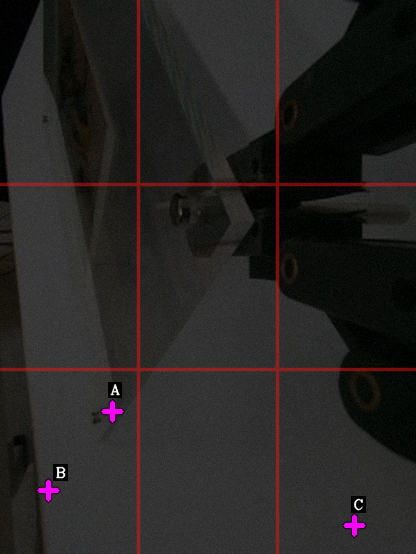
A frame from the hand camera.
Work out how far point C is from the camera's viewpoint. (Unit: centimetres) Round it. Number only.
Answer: 14
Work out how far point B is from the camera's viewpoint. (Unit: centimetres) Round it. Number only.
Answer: 32
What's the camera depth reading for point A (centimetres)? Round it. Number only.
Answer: 26
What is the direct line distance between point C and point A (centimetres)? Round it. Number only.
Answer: 17
